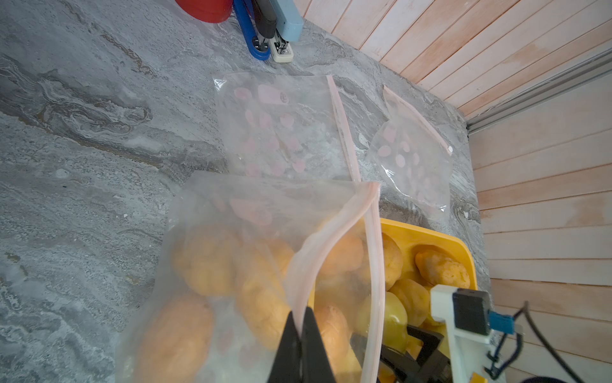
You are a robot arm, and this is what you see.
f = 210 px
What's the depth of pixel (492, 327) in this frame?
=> 7.8 inches
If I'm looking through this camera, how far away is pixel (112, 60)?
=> 10.4 inches
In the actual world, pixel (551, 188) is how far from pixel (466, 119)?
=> 10.8 inches
